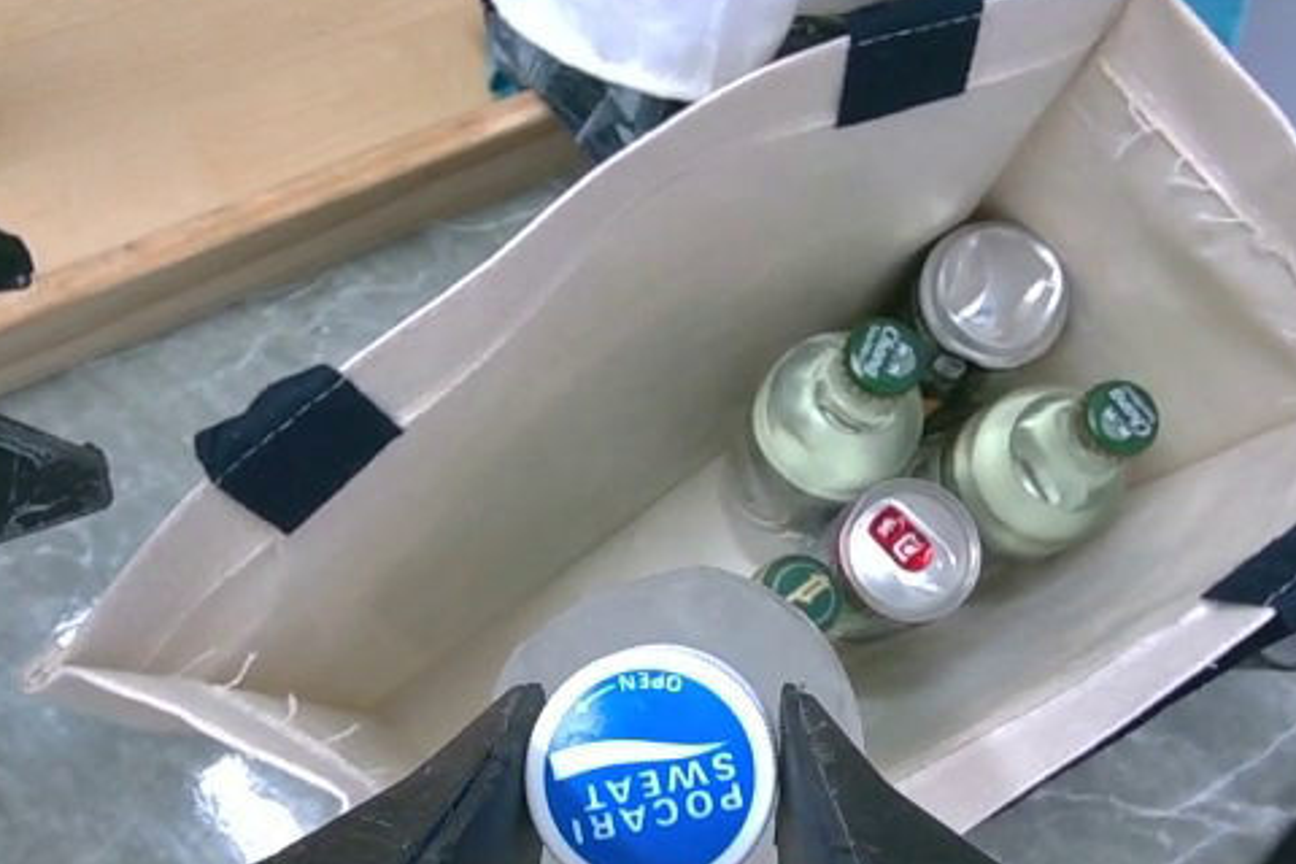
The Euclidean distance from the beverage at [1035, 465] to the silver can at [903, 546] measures 6.1 centimeters.
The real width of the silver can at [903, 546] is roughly 5.4 centimeters.
